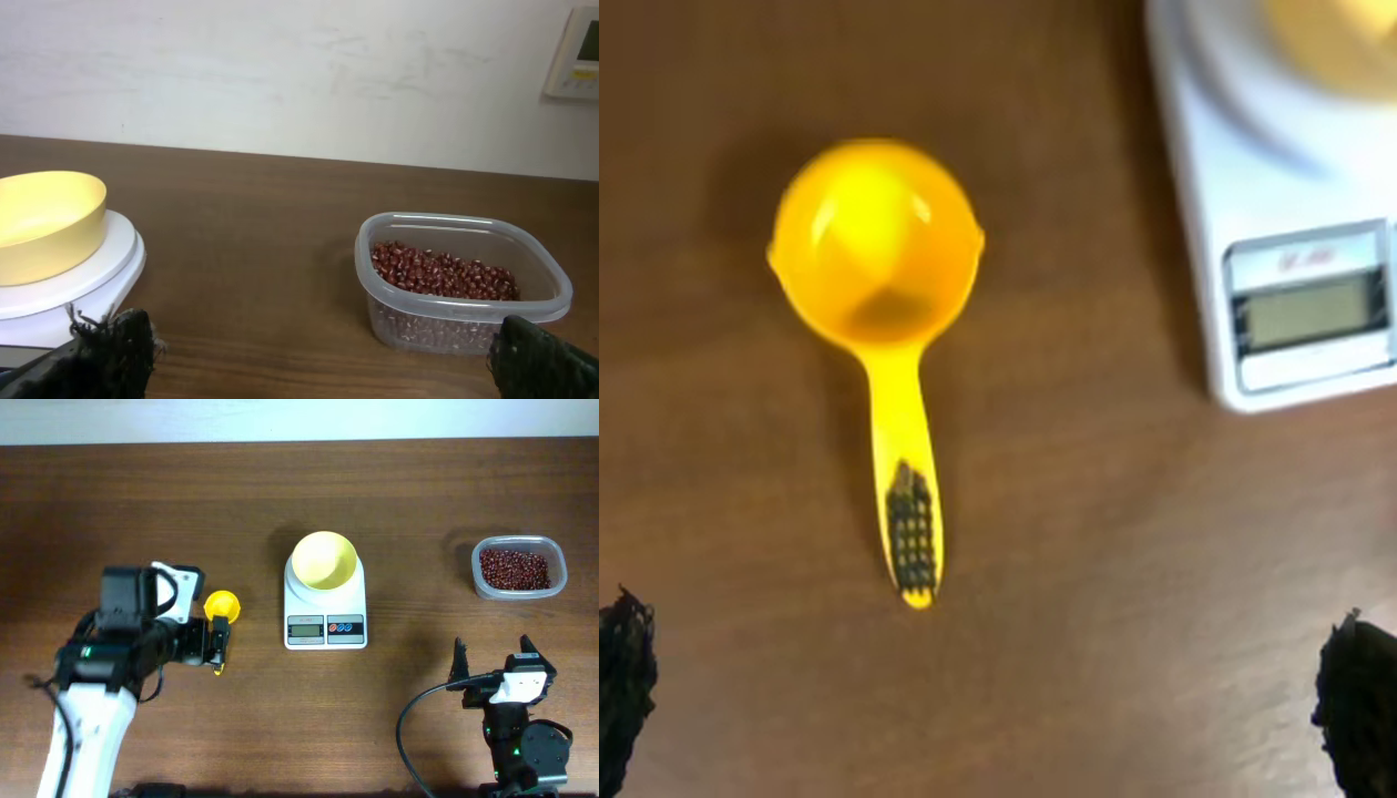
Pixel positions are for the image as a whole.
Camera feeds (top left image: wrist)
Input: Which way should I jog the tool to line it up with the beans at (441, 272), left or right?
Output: Right.
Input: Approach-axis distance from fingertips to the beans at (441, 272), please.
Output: Approx. 192mm.
